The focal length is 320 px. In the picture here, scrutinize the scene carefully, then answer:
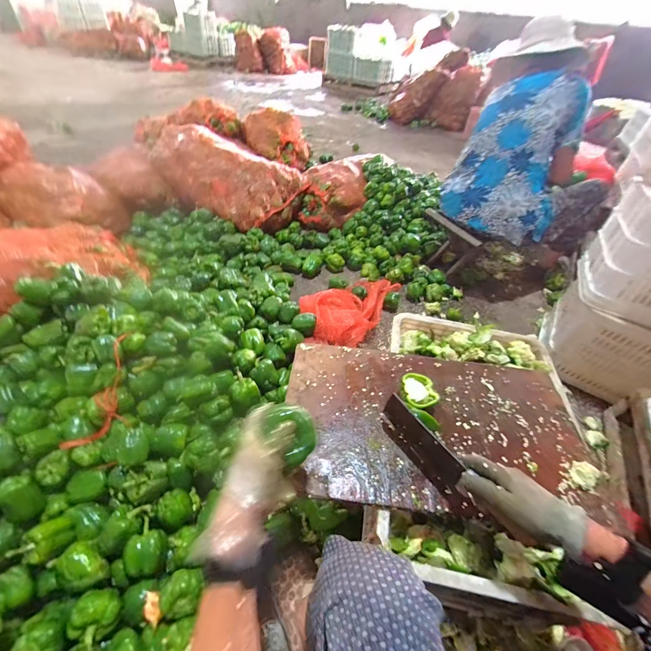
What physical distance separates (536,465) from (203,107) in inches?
106.23

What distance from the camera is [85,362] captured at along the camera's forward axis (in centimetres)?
78.9

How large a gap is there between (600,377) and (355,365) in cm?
90.1

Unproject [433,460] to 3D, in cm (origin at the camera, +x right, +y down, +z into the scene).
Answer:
(16.7, 20.9, 49.5)

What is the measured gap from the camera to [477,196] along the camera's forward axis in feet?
4.17

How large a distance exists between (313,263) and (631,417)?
3.850 ft

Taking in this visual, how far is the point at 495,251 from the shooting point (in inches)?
71.15

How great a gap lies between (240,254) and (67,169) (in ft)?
3.16

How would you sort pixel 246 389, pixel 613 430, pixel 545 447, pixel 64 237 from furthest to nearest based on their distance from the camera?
1. pixel 64 237
2. pixel 613 430
3. pixel 246 389
4. pixel 545 447

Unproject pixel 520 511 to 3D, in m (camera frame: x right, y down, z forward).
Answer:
(0.226, 0.215, 0.370)

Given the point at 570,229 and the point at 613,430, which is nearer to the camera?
the point at 613,430

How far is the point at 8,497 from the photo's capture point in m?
0.62

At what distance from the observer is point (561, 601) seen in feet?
1.34

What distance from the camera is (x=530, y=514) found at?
363 mm

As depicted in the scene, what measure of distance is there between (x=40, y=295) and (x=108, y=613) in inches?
29.85

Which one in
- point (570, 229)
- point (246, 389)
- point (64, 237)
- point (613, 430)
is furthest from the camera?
point (570, 229)

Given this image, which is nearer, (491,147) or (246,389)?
(246,389)

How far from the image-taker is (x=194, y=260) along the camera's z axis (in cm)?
128.4

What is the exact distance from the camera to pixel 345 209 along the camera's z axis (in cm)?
173.1

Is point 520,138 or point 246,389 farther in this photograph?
point 520,138

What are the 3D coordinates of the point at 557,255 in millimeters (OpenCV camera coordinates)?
(1275, -385, 1751)

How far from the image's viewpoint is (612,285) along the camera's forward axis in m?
1.02

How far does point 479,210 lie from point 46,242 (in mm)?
1561
